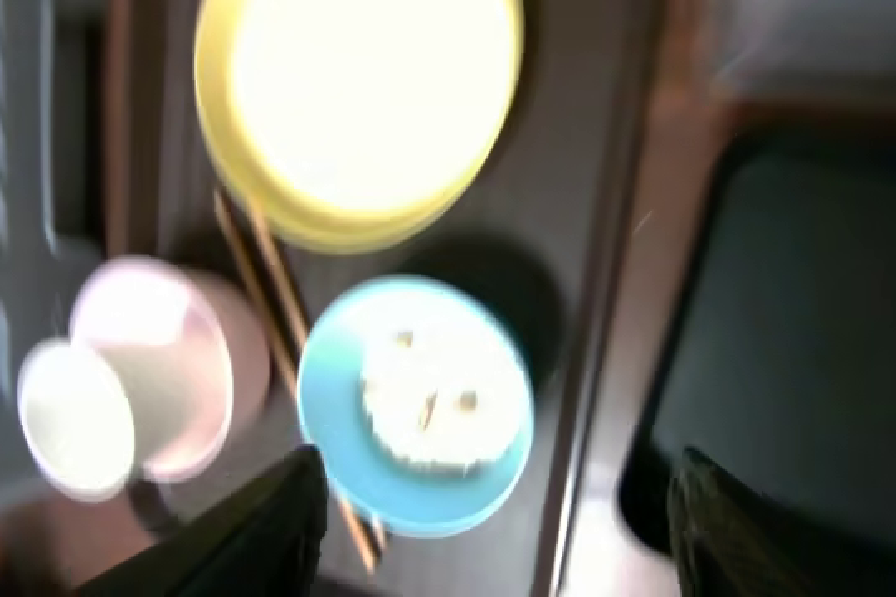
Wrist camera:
The gripper is, relative to the pale pink bowl at (194, 355) in this image, on the right.
The correct sideways move for the gripper to line up with the small white cup at (72, 413) is to the left.
